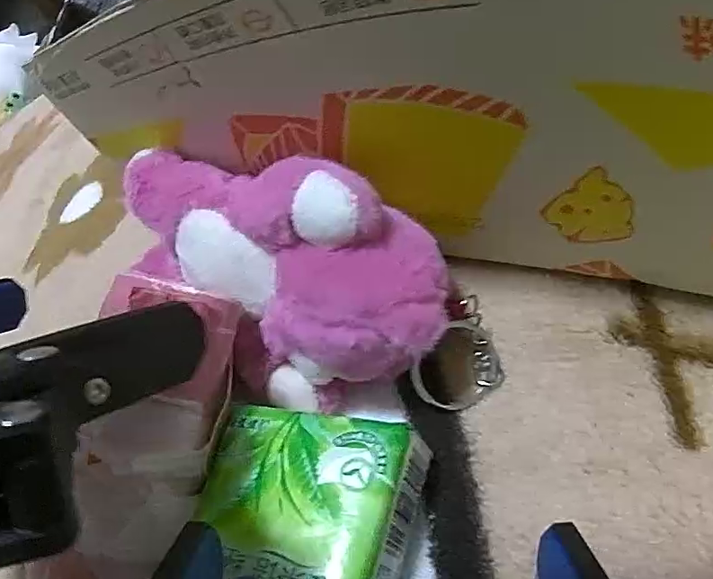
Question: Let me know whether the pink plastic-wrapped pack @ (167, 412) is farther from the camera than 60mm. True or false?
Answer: true

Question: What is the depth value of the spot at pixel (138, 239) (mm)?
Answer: 265mm

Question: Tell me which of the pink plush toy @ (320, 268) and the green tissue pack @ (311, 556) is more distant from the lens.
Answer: the pink plush toy

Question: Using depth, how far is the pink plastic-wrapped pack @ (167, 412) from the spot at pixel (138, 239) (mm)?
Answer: 154mm

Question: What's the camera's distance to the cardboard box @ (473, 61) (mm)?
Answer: 107mm

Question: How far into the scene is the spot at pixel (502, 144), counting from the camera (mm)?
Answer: 125mm

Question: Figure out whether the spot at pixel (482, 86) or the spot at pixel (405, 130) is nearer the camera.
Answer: the spot at pixel (482, 86)

